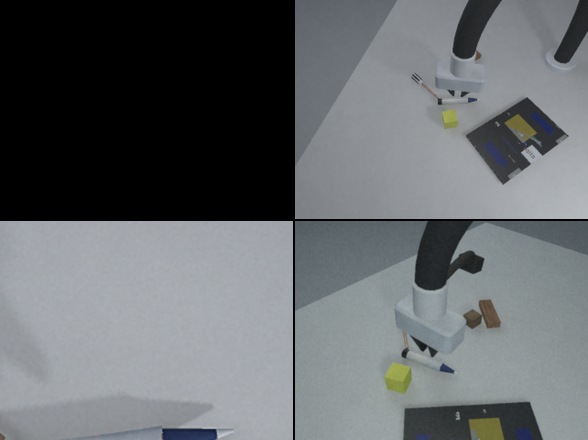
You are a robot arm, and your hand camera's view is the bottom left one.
How far away from the viewer does the spot at x=245, y=328 sit? Give it in cm. -> The camera is 17.0 centimetres from the spot at x=245, y=328.
camera to the spot at x=239, y=392 distance pls
Give it in cm. -> Its depth is about 17.7 centimetres.
How far is the spot at x=203, y=414 from me, looking through this camera? Give it in cm. -> I'd estimate 18.0 centimetres.
Is the spot at x=174, y=406 more distant from the camera than 31 centimetres? -> No
the depth at the spot at x=190, y=410? Give it in cm. -> 17.9 centimetres from the camera.
Work out how far the spot at x=203, y=414 is from the spot at x=239, y=392. Give it in cm. -> 2.2 centimetres
Distance from the spot at x=190, y=410 to the spot at x=245, y=328? Give it in cm. -> Approximately 4.9 centimetres.
